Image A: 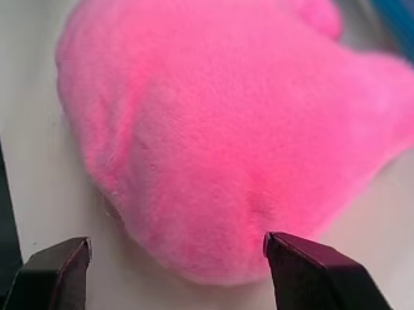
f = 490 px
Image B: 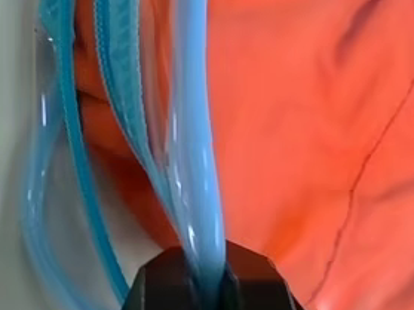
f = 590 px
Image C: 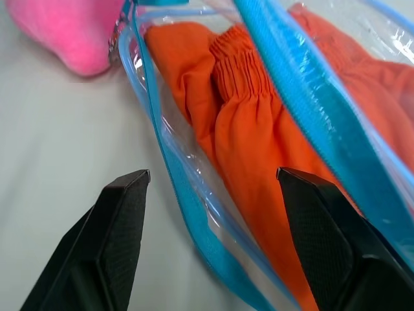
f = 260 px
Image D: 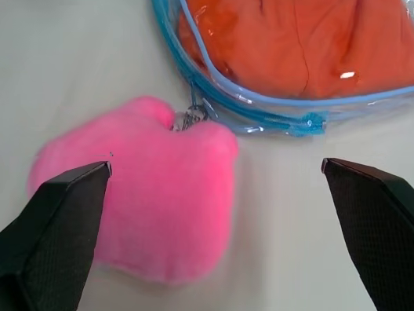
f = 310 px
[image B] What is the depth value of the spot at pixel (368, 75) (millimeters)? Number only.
172

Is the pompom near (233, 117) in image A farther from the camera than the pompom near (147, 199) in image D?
nope

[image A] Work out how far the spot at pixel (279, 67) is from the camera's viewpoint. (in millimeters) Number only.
118

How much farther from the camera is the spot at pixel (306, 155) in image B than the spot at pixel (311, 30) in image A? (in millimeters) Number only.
25

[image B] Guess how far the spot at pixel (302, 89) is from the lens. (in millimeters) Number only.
155

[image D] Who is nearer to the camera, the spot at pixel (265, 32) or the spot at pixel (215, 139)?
spot at pixel (215, 139)

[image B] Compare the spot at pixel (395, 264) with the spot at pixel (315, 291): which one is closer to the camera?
spot at pixel (315, 291)

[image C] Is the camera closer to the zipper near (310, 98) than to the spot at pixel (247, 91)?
yep

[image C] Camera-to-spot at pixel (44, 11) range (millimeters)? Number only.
157

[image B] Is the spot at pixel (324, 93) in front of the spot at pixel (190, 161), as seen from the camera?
nope

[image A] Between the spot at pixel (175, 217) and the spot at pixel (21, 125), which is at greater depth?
spot at pixel (21, 125)

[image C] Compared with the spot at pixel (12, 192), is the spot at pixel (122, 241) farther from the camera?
nope

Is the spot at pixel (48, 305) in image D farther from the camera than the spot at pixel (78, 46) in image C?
nope

